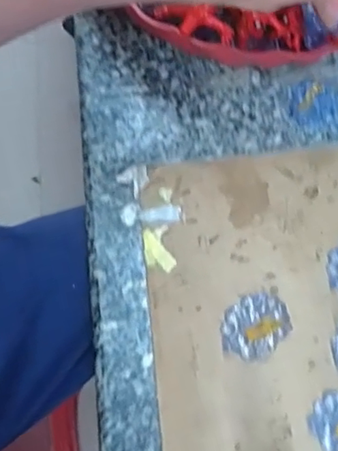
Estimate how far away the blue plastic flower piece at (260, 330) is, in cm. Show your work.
Edges: (220, 327), (292, 327)
True span ~ 3.9 cm
Span in the image = 292 - 220 = 72 px
Focal length ~ 540 px
Depth = focal length * true span / span in the image = 540 * 3.9 / 72 = 29.2 cm
